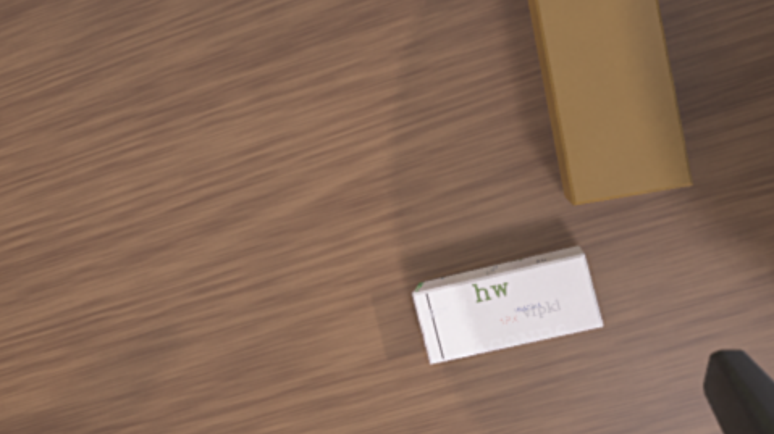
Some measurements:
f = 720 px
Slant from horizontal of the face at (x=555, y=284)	0°
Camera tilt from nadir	12°
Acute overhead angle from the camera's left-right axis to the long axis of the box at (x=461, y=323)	15°
